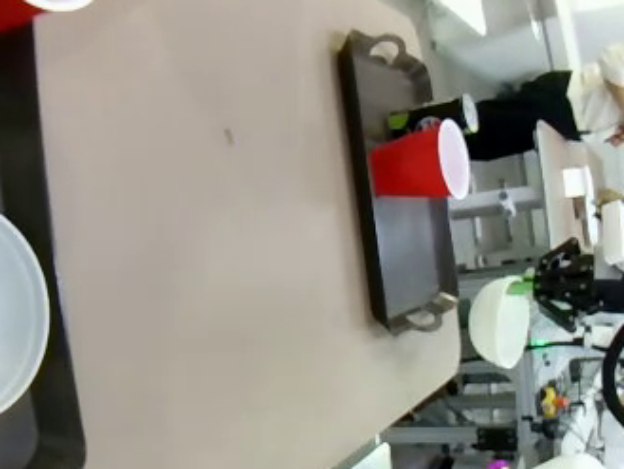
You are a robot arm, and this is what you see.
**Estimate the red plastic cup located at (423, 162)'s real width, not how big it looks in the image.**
roughly 7.9 centimeters

